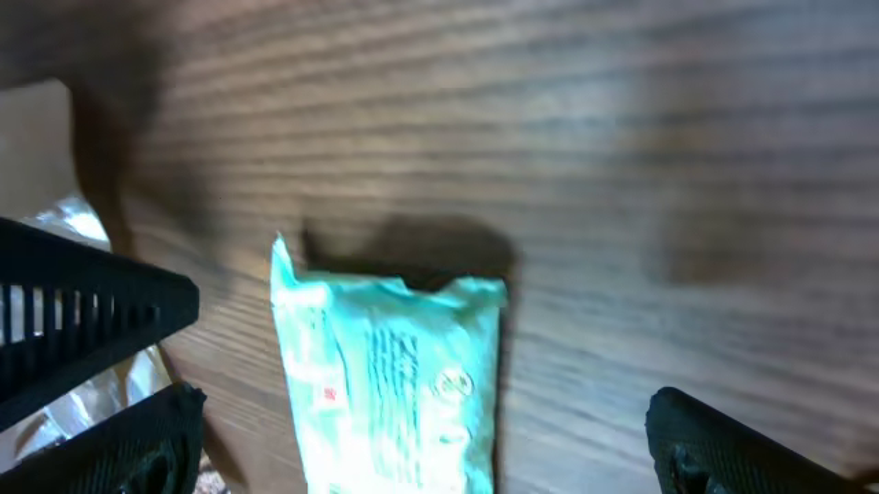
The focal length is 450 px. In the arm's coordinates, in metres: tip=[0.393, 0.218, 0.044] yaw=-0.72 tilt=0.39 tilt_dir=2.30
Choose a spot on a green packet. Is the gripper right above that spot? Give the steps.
Green packet: pixel (389, 347)
Going straight down, the gripper lands at: (482, 327)
Gap right in the image ~ -0.026 m
Gap up in the image ~ -0.010 m
Image right, in the arm's axes = (cos(yaw), sin(yaw)) = (cos(-0.72), sin(-0.72)) = (0.752, -0.659)
Image up, in the arm's axes = (-sin(yaw), cos(yaw)) = (0.659, 0.752)
Move = gap right * image right + gap up * image up = -0.026 * (0.752, -0.659) + (-0.010) * (0.659, 0.752) = (-0.026, 0.010) m
Goal = tip + move = (0.393, 0.218) + (-0.026, 0.010) = (0.367, 0.228) m
Length of the move = sqrt((-0.026)**2 + 0.010**2) = 0.028 m
Lined up (within 0.02 m)? 0.028 >= 0.02, so no
